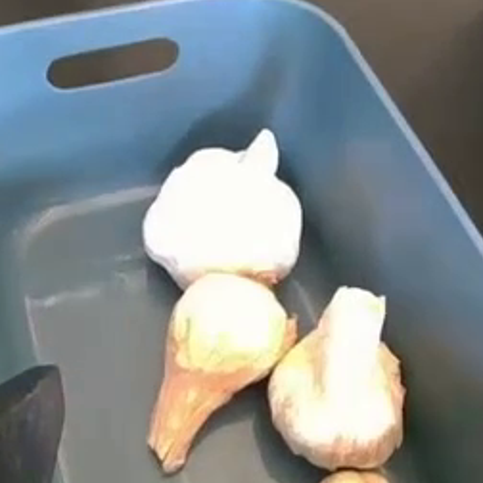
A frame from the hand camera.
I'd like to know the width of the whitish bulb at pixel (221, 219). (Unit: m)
About 0.058 metres.
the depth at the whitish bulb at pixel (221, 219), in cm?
About 21.4 centimetres.
